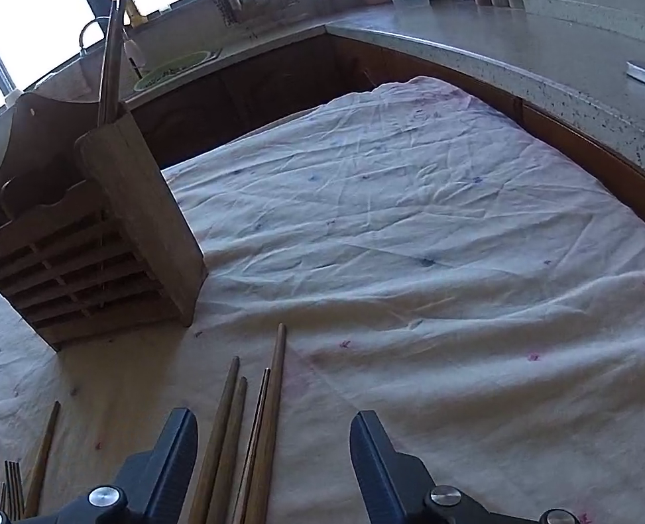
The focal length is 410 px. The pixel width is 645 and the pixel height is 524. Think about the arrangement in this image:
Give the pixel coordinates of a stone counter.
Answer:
(594, 58)

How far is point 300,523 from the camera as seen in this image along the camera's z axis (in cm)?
13.8

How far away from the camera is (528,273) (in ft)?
0.683

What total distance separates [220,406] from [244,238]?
153 mm

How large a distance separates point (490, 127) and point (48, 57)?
2.090 metres

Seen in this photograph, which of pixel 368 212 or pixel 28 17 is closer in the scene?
pixel 368 212

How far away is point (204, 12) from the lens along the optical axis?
1420 mm

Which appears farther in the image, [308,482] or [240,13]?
[240,13]

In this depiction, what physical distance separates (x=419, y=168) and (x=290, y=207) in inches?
4.42

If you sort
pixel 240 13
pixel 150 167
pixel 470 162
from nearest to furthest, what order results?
pixel 150 167
pixel 470 162
pixel 240 13

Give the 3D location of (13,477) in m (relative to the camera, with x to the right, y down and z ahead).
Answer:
(-0.199, 0.136, 0.181)

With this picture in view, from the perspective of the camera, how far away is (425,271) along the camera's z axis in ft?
0.763

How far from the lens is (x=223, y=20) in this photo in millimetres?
1450

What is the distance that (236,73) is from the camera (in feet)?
3.733

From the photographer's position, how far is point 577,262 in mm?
203

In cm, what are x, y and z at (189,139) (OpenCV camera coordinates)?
(-41.5, -40.4, 122.7)

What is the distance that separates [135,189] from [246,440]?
0.156 m

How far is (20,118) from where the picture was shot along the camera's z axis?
223mm
